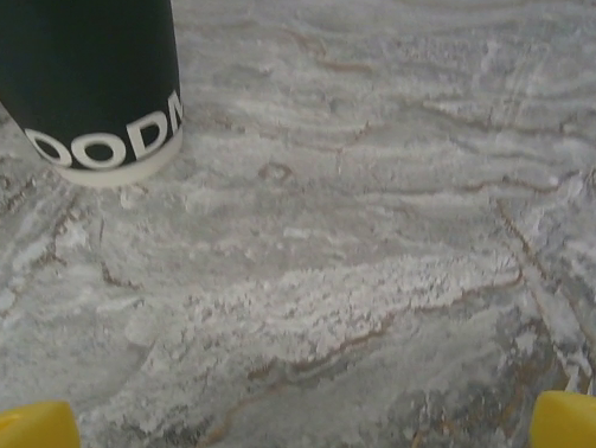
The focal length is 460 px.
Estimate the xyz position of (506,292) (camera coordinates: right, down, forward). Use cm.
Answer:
(7.7, 2.5, 16.9)

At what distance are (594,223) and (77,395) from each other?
20.6 cm

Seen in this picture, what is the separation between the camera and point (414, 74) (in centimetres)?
25.9

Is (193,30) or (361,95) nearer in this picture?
(361,95)

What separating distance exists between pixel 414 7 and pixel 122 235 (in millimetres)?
242

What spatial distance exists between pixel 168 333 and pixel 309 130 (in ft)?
0.39

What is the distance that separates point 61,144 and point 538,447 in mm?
182

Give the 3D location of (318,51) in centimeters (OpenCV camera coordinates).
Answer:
(1.2, -10.0, 27.3)

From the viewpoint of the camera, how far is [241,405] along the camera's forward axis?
5.57 inches

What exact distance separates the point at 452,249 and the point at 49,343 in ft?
0.49

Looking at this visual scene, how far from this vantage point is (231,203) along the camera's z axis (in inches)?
7.71

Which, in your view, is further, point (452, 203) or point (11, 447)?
point (452, 203)

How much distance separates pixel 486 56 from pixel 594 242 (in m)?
0.14

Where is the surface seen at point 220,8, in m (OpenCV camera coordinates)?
(-0.050, -0.140, 0.305)

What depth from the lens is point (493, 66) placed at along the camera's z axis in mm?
265

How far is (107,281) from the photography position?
0.17 m

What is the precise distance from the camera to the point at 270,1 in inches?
12.28

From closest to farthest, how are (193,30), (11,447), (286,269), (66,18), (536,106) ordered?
(11,447) < (66,18) < (286,269) < (536,106) < (193,30)

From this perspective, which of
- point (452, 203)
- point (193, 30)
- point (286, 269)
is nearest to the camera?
point (286, 269)

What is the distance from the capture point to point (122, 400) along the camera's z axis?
0.467 ft

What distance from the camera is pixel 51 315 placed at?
161 millimetres

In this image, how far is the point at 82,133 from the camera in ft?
0.57
